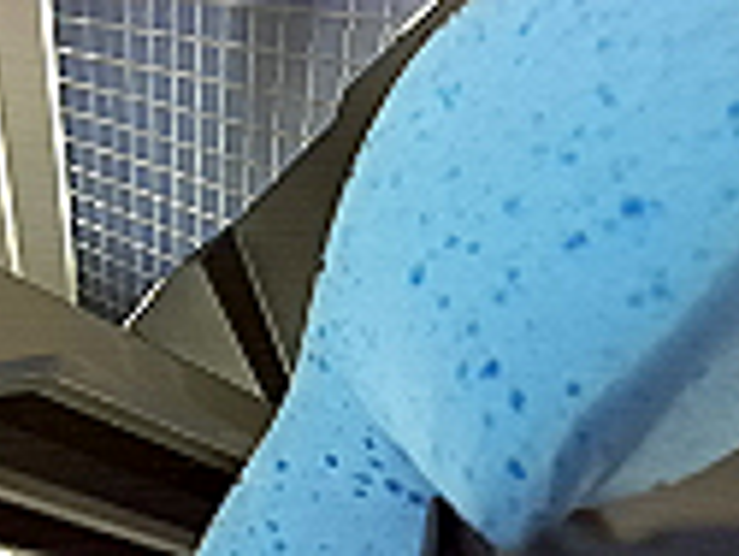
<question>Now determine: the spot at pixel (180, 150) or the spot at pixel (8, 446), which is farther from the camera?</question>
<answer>spot at pixel (180, 150)</answer>
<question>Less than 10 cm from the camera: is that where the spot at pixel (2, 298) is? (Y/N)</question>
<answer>N</answer>
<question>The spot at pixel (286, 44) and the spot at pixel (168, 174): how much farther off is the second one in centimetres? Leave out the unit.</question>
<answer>19.5</answer>
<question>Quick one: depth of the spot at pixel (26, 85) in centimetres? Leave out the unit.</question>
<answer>94.9</answer>
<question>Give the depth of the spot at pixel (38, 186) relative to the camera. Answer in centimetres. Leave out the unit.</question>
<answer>102.0</answer>
